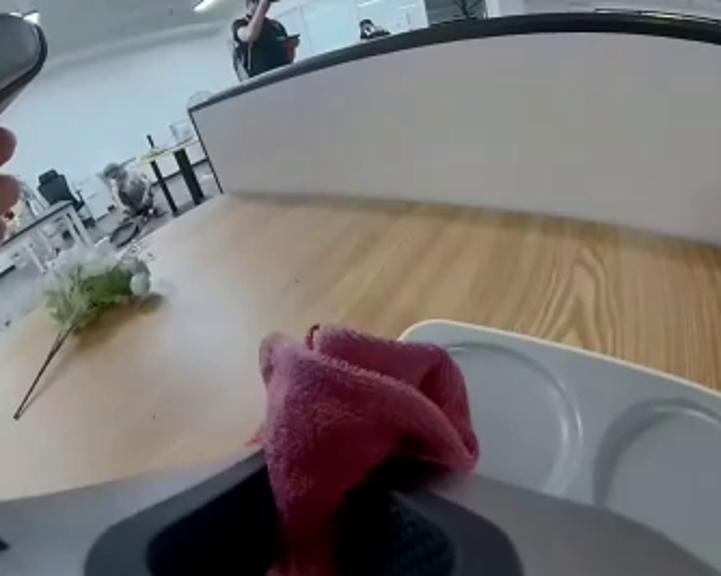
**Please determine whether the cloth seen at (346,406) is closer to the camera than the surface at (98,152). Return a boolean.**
true

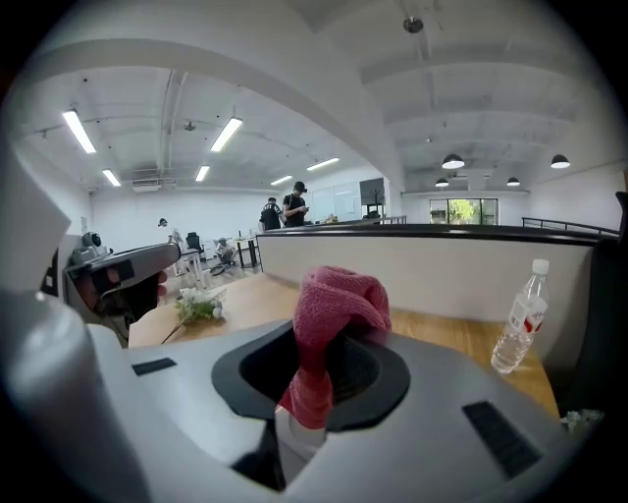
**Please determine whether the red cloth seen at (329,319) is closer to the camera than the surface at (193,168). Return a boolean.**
true

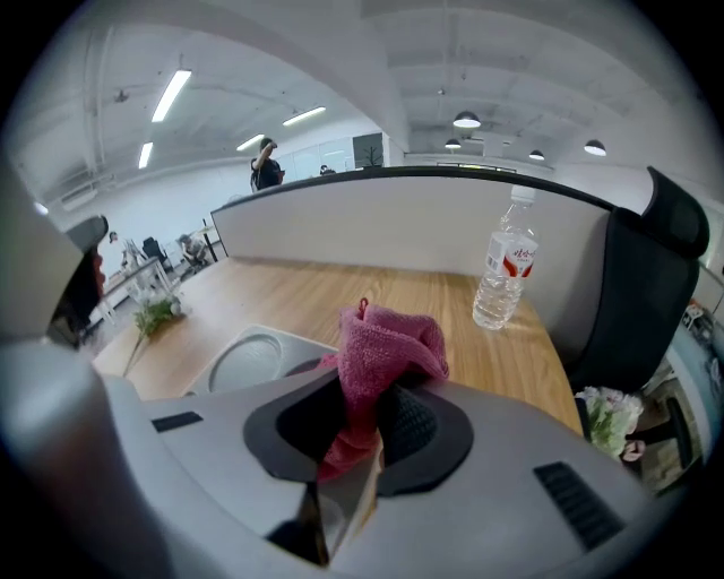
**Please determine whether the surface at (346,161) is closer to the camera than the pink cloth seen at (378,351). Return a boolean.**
false

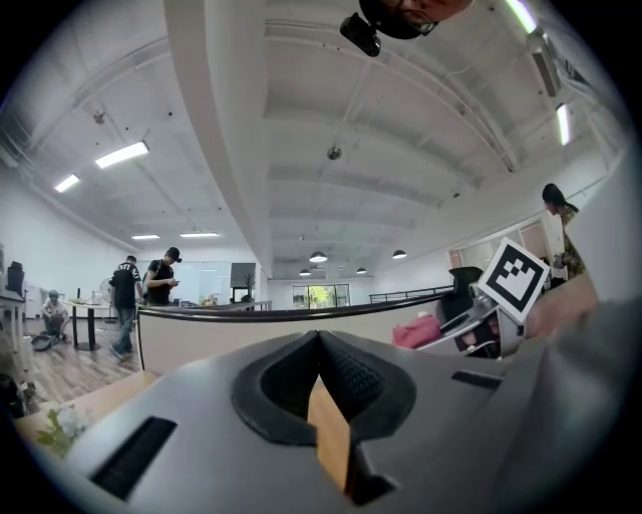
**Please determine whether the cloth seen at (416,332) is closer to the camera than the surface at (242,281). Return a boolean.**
true

